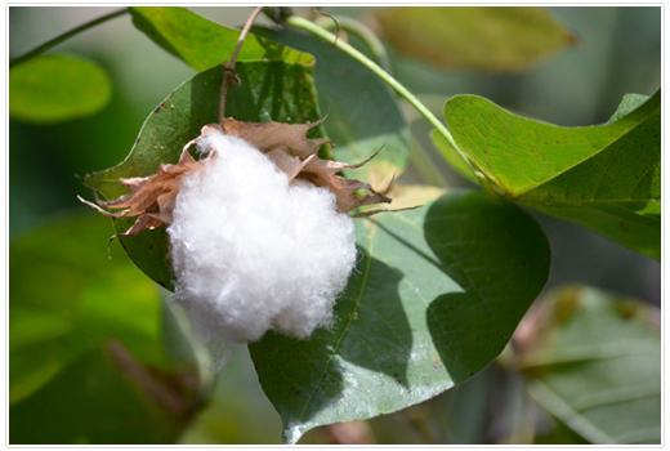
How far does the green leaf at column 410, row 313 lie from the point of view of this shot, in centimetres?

27.9 centimetres

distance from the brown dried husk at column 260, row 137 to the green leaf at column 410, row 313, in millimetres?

72 millimetres

